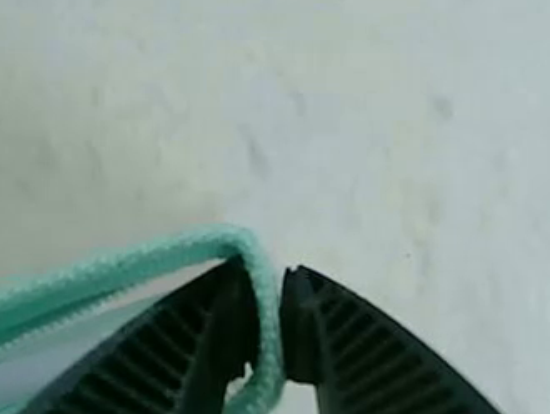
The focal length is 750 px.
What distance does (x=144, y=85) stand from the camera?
1.076 feet

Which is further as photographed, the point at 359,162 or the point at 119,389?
the point at 359,162

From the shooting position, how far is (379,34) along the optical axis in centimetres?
32.6

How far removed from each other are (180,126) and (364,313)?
0.22 metres

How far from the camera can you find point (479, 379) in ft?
1.02

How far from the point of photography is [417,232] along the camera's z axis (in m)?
0.32

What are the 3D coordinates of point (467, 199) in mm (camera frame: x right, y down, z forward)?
(82, -3, 319)

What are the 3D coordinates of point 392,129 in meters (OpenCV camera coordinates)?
(0.051, -0.034, 0.322)

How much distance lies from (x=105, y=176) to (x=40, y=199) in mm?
29

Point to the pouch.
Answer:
(5,311)

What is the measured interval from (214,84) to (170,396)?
0.24m

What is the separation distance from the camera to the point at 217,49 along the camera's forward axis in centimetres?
32.8

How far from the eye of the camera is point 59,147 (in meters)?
0.33

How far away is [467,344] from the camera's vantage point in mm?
314

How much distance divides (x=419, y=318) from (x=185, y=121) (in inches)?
5.13

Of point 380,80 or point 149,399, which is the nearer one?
point 149,399

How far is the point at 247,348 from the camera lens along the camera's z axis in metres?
0.14
